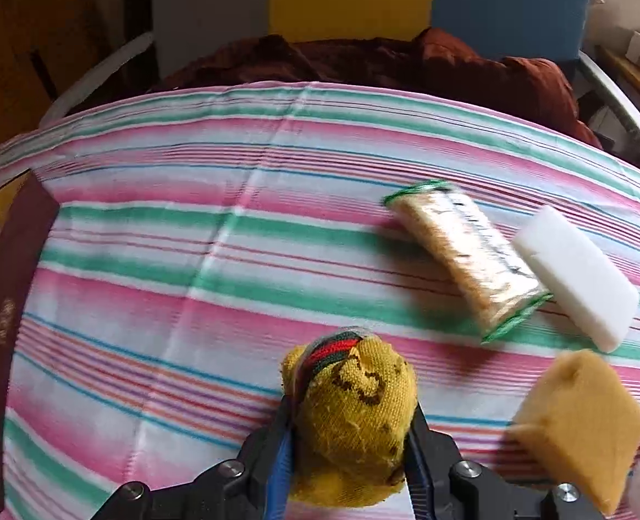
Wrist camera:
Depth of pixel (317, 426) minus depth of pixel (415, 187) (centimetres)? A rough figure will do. -12
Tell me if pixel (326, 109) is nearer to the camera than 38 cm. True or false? True
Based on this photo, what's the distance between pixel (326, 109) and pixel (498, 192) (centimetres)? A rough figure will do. 17
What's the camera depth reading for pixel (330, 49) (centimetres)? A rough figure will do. 63
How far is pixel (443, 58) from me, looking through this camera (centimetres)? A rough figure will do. 42
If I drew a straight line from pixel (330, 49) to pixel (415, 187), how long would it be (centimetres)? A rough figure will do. 60
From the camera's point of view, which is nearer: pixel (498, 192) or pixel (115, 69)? pixel (498, 192)
